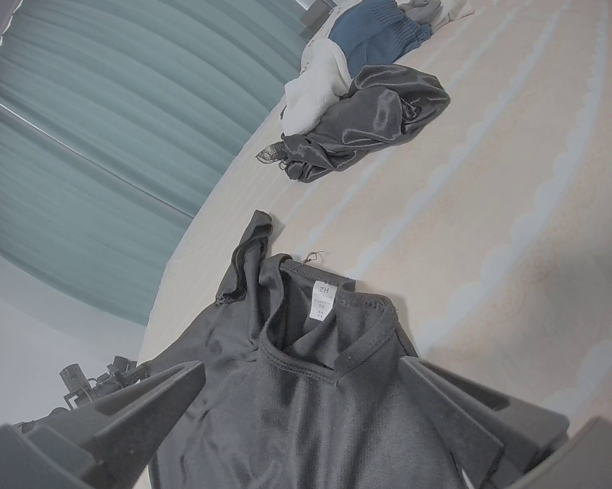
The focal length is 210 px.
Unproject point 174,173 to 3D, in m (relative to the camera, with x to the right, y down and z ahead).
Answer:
(-0.948, -0.533, 1.358)

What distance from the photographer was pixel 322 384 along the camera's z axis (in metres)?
0.127

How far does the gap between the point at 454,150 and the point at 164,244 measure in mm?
2001

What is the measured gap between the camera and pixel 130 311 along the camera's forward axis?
6.195 feet

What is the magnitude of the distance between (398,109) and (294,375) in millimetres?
261

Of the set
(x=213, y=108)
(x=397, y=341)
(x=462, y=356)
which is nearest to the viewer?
(x=462, y=356)

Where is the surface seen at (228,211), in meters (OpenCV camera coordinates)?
(-0.221, -0.096, 0.587)

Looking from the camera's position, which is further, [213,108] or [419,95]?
[213,108]

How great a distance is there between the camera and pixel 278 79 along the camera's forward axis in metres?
1.224

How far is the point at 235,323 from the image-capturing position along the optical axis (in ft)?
0.782

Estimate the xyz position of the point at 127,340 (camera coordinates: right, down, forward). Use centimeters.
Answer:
(-199.9, 105.0, 177.7)

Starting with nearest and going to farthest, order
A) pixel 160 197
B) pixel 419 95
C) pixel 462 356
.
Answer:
1. pixel 462 356
2. pixel 419 95
3. pixel 160 197

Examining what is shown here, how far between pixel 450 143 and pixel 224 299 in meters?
0.319

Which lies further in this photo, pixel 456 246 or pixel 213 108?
pixel 213 108

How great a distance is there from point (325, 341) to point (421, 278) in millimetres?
80

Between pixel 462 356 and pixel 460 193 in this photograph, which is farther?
pixel 460 193

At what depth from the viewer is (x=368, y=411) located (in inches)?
3.86

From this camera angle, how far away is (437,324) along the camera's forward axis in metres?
0.107

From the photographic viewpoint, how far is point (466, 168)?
0.136 metres

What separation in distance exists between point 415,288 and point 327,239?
0.105 meters

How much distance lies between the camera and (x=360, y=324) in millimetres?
127

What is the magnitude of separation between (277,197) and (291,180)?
38 mm

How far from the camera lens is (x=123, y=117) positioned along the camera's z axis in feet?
3.356
